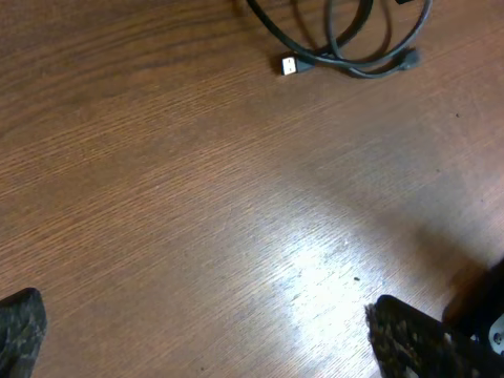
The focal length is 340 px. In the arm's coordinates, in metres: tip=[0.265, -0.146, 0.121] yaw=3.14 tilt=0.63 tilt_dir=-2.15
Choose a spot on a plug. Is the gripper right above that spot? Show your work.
Plug: pixel (291, 64)
Where the gripper would land: (136, 252)
Offset right in the picture ≈ 0.114 m
Offset up in the picture ≈ 0.140 m
Picture right, in the arm's axes = (cos(yaw), sin(yaw)) = (cos(3.14), sin(3.14)) = (-1.000, 0.002)
Picture up, in the arm's axes = (-sin(yaw), cos(yaw)) = (-0.002, -1.000)
Move = offset right × picture right + offset up × picture up = 0.114 × (-1.000, 0.002) + 0.140 × (-0.002, -1.000) = (-0.114, -0.140) m
Target = tip + move = (0.265, -0.146) + (-0.114, -0.140) = (0.151, -0.286) m
Distance to move = √((-0.114)² + (-0.140)²) = 0.181 m
Lined up (within 0.02 m)? 0.181 ≥ 0.02, so no
